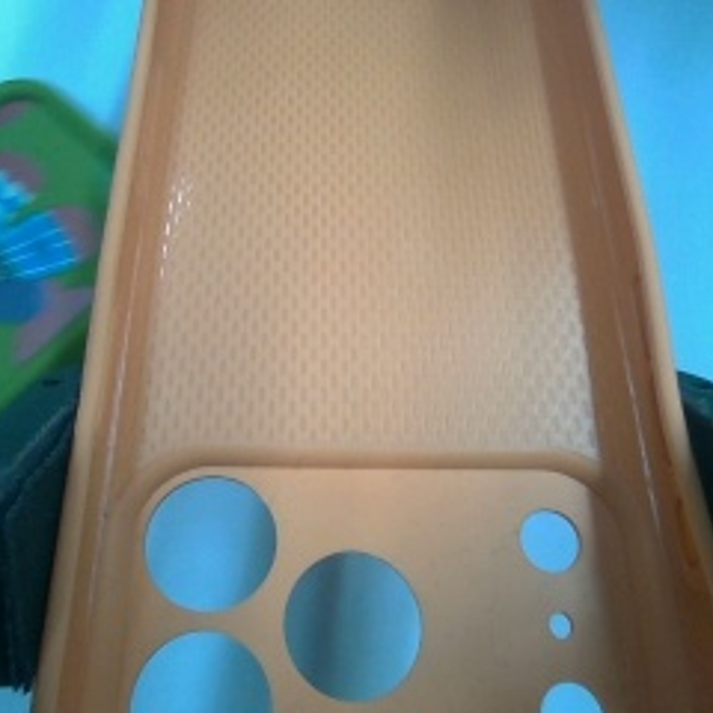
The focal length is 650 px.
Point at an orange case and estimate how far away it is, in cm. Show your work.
Position in the image: (381, 331)
Edges: (87, 356), (669, 356)
Span in pixels = 669 - 87 = 582 px
Physical span ≈ 7.3 cm
Depth = focal length * physical span / span in pixels = 650 * 7.3 / 582 = 8.2 cm
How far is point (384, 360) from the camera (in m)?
0.09
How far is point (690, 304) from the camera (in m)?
0.17
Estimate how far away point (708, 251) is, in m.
0.18
